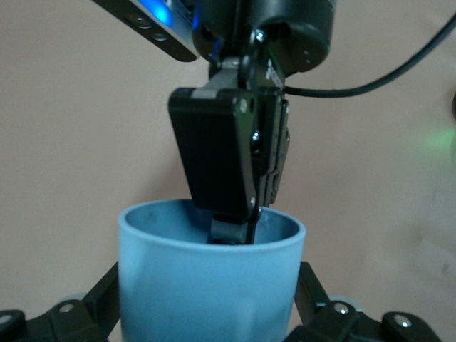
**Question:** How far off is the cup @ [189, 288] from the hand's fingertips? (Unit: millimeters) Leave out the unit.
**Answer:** 66

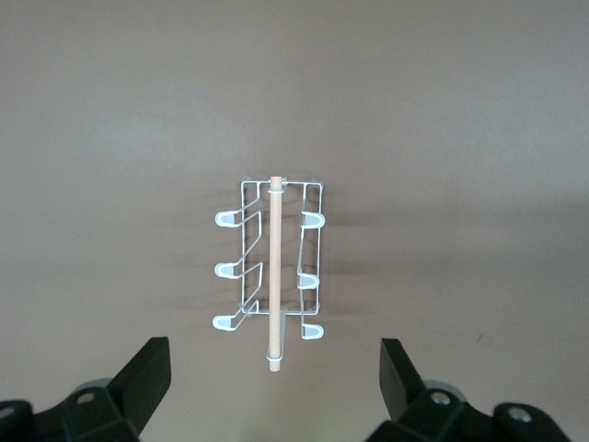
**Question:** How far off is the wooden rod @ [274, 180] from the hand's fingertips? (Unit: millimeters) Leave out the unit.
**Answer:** 284

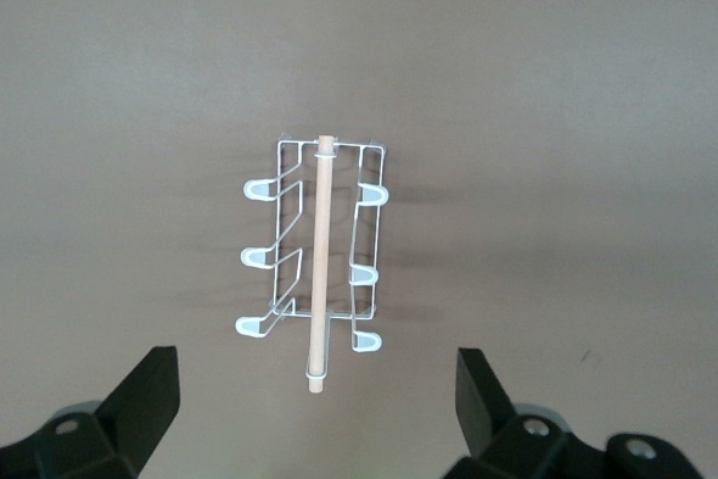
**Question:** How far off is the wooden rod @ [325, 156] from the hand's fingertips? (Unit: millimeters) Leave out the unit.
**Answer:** 280

